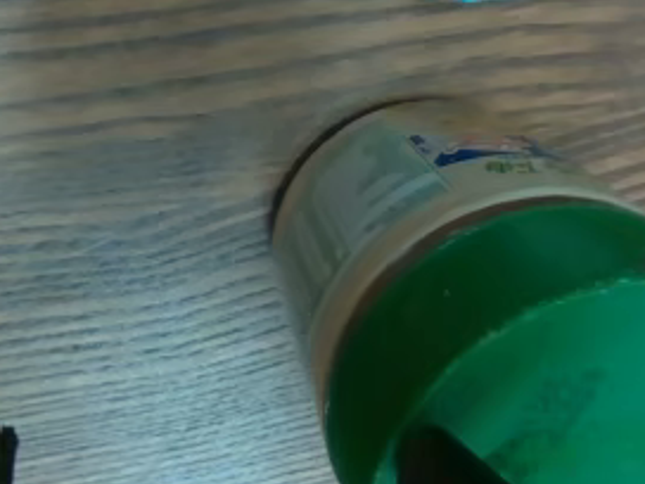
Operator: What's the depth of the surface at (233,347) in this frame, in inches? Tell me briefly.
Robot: The distance from the camera to the surface at (233,347) is 7.4 in.
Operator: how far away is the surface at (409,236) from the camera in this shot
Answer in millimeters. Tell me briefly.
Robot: The estimated depth of the surface at (409,236) from the camera is 122 mm.
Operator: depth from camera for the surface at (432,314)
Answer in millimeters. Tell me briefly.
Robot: Seen from the camera, the surface at (432,314) lies at a depth of 108 mm.
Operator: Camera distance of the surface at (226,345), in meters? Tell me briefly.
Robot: The z-distance from the camera to the surface at (226,345) is 0.188 m.
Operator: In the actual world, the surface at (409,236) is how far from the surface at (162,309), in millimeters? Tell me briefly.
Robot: A string stretched from the surface at (409,236) to the surface at (162,309) would measure 79 mm.
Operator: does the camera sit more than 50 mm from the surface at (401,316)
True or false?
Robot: true
